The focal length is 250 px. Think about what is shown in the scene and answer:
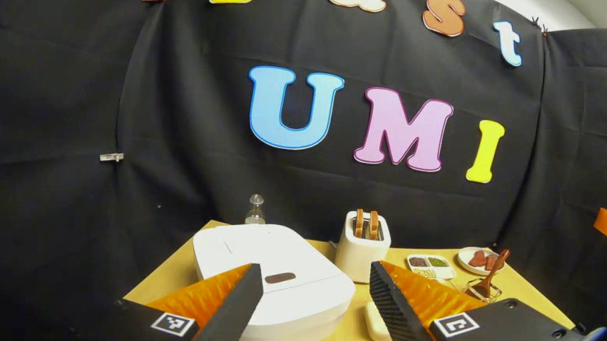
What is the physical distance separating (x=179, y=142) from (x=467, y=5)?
1411 mm

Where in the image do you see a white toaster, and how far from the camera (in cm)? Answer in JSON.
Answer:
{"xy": [362, 245], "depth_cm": 58.3}

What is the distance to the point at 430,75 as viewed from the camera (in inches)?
29.85

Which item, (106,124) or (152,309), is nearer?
(152,309)

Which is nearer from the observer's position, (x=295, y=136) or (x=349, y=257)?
(x=349, y=257)

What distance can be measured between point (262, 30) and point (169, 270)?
2.931 ft

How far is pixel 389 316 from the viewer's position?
105 mm

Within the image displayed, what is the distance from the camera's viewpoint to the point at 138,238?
835 mm

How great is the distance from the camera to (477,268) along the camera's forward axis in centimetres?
61.4

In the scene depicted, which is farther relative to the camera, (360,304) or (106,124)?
(106,124)

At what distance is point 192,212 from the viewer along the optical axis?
861mm

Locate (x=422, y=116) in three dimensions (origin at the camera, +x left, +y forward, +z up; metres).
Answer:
(-0.410, 0.768, 0.207)

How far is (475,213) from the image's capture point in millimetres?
788

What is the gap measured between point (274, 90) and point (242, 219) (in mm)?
517

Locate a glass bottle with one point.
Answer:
(255, 210)

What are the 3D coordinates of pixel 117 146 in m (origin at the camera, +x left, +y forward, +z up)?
(0.697, 0.737, 0.084)

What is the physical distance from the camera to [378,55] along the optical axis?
758 millimetres

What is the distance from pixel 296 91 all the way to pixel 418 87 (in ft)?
1.413

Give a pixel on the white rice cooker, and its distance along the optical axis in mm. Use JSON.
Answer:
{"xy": [273, 296], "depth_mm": 315}

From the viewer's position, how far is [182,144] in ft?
2.622
